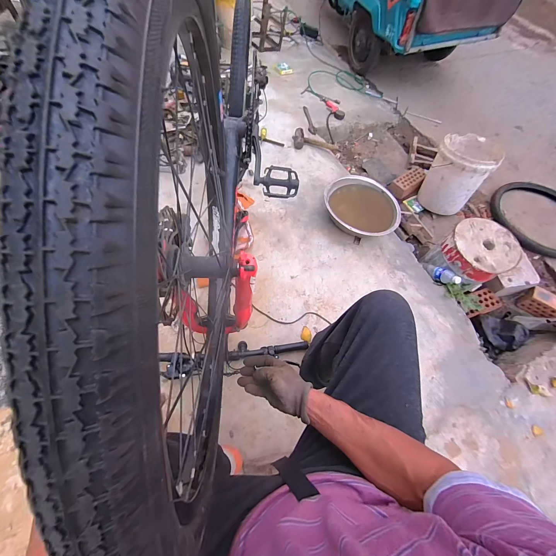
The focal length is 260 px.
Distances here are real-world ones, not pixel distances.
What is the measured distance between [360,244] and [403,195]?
671 mm

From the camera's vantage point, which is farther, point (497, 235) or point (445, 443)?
point (497, 235)

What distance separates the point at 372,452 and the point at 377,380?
122 millimetres

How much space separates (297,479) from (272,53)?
2.741 m

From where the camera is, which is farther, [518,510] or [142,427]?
[518,510]

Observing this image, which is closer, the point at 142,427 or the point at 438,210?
the point at 142,427

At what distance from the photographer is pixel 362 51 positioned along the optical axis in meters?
2.163

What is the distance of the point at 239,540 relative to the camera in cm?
36.6

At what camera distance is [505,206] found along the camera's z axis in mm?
1709

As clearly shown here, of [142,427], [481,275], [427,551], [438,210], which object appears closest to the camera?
[142,427]

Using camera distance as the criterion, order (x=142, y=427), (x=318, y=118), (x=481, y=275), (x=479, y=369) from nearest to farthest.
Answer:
(x=142, y=427), (x=479, y=369), (x=481, y=275), (x=318, y=118)

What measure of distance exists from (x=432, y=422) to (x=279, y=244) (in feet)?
2.890

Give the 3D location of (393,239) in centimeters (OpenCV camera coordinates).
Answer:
(57.1, -19.3, 130.7)

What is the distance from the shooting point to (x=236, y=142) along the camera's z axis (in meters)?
0.743

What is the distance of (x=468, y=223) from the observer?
1.209 metres

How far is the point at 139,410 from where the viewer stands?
0.087 meters

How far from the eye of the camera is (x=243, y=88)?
2.626 ft

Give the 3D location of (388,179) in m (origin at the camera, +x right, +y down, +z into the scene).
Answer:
(0.714, -0.631, 1.697)

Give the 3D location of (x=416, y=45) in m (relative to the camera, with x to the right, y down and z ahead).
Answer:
(0.975, -1.640, 1.857)

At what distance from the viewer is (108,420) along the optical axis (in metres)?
0.078

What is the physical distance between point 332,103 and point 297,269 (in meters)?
1.460

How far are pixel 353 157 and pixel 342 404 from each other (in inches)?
72.24

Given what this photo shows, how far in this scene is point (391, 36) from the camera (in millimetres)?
1861
